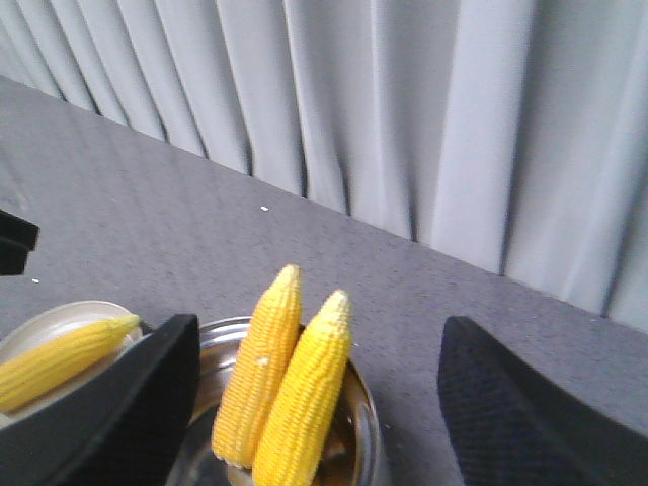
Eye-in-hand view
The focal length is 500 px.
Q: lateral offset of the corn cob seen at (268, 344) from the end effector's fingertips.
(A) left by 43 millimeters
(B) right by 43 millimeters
A
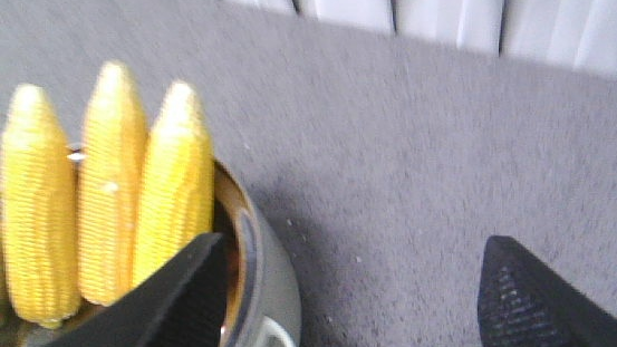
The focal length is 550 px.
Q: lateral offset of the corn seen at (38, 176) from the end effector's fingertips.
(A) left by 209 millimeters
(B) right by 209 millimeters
A
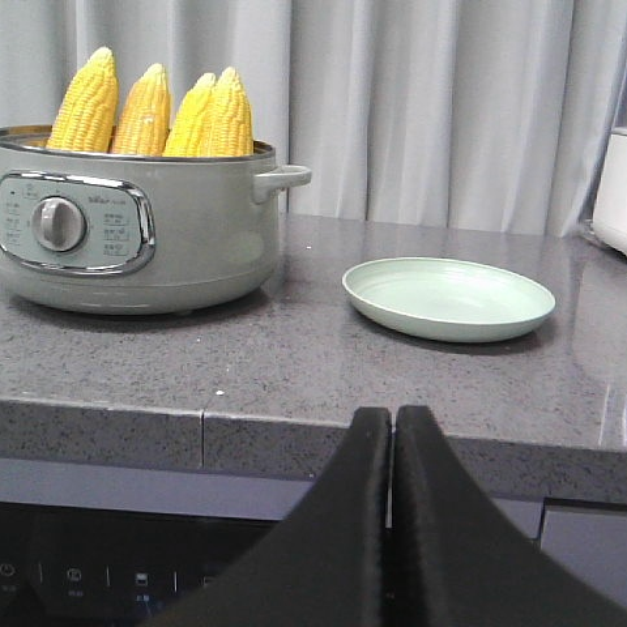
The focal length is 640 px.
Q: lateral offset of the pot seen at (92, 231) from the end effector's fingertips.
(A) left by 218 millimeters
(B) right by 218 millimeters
A
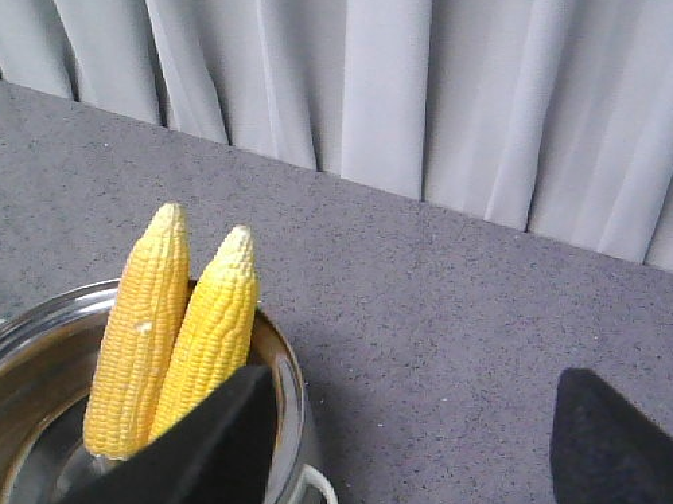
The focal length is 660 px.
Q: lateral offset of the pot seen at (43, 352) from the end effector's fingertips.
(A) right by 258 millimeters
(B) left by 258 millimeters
B
